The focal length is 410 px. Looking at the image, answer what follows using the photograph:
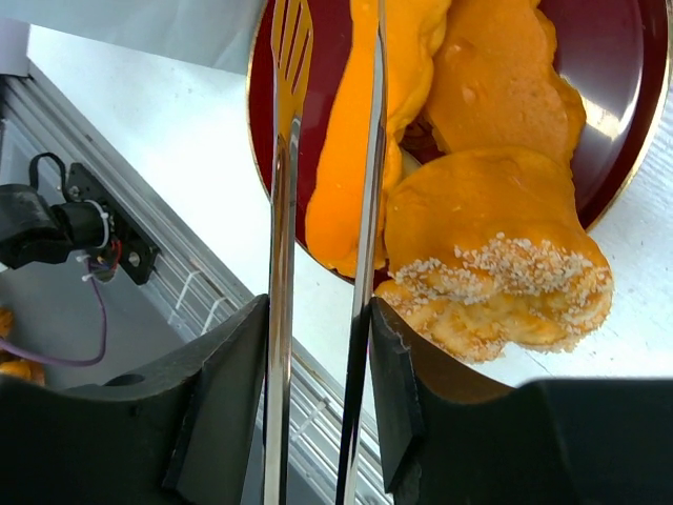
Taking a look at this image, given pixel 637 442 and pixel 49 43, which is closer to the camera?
pixel 637 442

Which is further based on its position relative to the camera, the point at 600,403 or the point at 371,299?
the point at 371,299

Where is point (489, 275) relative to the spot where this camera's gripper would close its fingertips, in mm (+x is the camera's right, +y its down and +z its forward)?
(78, -9, 45)

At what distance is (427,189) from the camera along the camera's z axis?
8.94 inches

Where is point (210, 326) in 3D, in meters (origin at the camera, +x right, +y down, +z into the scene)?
(-0.154, 0.083, 0.503)

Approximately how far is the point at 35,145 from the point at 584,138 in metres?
0.745

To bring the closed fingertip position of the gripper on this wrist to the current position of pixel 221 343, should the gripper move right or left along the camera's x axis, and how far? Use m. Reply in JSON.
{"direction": "left", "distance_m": 0.021}

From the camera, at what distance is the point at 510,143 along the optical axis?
24.5 centimetres

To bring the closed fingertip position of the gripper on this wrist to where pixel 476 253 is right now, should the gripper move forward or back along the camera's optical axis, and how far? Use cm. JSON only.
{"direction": "forward", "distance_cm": 4.3}

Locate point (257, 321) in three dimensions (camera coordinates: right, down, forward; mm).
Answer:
(-24, 18, 122)

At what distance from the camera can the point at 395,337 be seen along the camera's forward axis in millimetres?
102

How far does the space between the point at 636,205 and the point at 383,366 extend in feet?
0.791

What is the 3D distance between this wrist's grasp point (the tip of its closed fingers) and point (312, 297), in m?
0.259

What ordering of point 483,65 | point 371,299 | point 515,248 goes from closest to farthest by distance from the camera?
1. point 371,299
2. point 515,248
3. point 483,65

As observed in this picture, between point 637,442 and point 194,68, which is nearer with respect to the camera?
point 637,442

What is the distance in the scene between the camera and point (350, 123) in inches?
10.72

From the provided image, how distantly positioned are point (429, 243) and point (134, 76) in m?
0.452

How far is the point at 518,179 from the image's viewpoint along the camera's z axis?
0.694 ft

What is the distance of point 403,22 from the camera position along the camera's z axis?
0.781 feet

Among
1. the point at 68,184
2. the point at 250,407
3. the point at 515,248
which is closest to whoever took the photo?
the point at 250,407

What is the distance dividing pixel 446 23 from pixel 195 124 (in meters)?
0.304

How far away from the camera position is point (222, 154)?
1.420ft

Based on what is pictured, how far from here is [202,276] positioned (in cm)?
50.5

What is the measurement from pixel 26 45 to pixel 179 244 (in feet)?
1.368

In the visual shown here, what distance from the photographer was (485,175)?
21.3cm

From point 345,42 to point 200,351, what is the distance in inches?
12.29

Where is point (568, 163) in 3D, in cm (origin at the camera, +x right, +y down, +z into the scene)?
(13.9, -5.7, 24.5)
